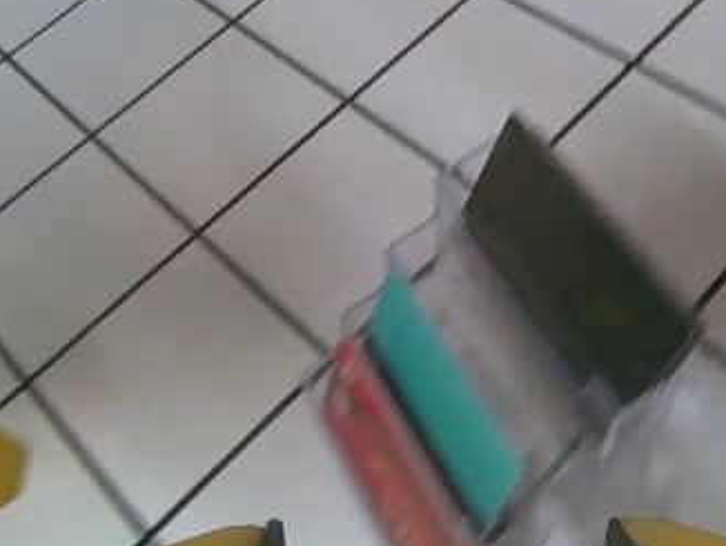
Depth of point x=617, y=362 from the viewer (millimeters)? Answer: Approximately 240 mm
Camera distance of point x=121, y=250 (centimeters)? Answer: Approximately 42.9 cm
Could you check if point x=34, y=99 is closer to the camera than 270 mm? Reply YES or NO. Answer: NO
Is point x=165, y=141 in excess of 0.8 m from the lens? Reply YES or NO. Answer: NO
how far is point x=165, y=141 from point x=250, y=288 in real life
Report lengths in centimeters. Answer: Approximately 10.8 cm
